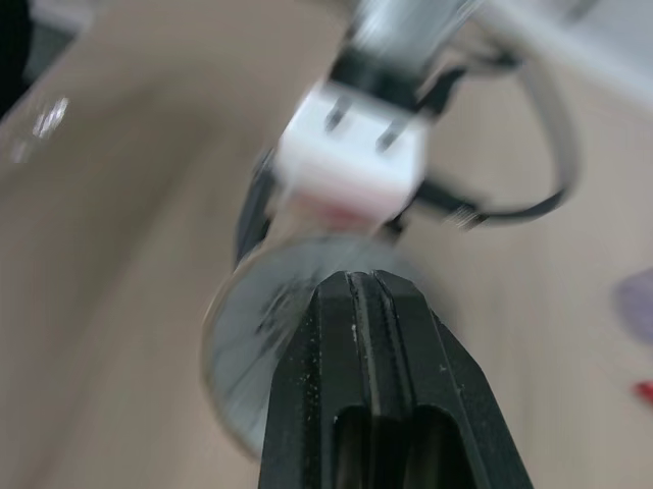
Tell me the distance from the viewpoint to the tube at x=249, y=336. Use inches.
3.7 in
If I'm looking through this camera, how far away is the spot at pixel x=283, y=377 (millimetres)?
62 mm
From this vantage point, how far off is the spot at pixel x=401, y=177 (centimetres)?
12.1 cm
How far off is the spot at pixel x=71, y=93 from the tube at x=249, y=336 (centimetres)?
24.7 cm
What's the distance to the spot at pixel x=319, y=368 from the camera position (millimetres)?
60 mm
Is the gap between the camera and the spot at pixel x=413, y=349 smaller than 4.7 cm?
No
